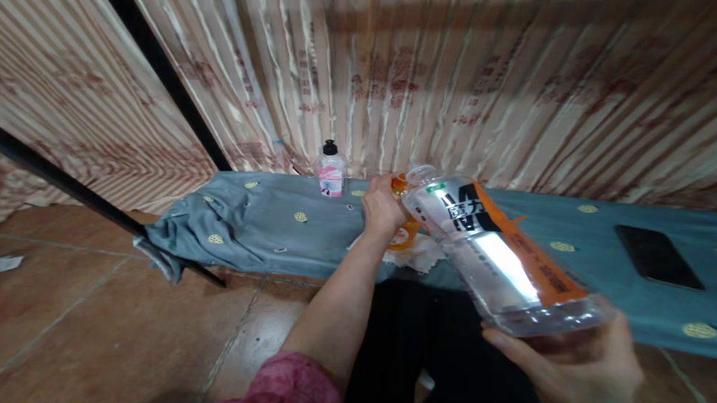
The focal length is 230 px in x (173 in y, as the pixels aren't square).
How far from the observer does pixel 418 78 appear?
0.73m

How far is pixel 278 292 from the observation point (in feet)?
2.67

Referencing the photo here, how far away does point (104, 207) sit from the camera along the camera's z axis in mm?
376

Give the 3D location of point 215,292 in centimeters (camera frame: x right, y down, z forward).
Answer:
(-53.0, 44.4, 82.1)

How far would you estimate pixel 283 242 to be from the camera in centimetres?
48.6

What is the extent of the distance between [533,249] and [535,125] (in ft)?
2.74

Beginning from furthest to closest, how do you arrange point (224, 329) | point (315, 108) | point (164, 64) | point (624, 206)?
point (315, 108), point (224, 329), point (624, 206), point (164, 64)

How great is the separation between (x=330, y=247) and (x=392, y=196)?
0.748ft

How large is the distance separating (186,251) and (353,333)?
0.42 m

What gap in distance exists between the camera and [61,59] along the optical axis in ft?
2.60

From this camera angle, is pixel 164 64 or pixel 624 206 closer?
pixel 164 64

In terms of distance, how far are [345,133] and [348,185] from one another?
0.45m

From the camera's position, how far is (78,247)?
3.165 feet

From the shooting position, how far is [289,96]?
2.719 feet

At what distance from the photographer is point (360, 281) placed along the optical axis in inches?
11.04

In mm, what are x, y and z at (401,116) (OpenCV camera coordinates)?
(149, -405, 847)

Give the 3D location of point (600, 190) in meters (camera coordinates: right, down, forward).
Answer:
(0.960, -0.061, 1.046)

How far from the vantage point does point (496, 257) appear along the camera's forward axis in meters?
0.20

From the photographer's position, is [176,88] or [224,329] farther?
[224,329]

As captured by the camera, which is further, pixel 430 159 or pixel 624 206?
pixel 430 159

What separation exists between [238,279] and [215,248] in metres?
0.49

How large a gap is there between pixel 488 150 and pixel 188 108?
99.3 cm

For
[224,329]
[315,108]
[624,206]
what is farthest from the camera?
[315,108]
